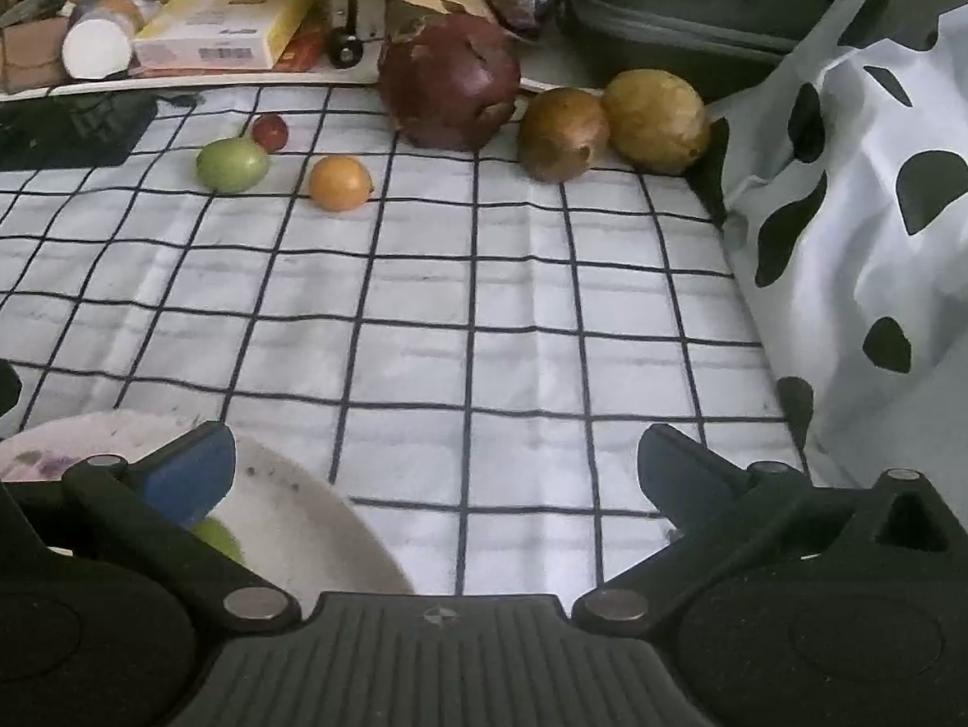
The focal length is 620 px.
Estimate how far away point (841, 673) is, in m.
0.04
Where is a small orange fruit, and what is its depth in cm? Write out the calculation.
Position in the image: (338, 179)
Opposite edges: (309, 183), (372, 183)
Size in pixels = 372 - 309 = 63 px
Physical size ≈ 3.1 cm
Depth = focal length · physical size / size in pixels = 620 · 3.1 / 63 = 30.5 cm
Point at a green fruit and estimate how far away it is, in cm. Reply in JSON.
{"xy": [229, 164], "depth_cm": 29.7}
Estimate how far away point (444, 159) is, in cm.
33.4
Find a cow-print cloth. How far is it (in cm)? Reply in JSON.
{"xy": [905, 194], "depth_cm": 21.9}
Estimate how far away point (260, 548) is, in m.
0.18
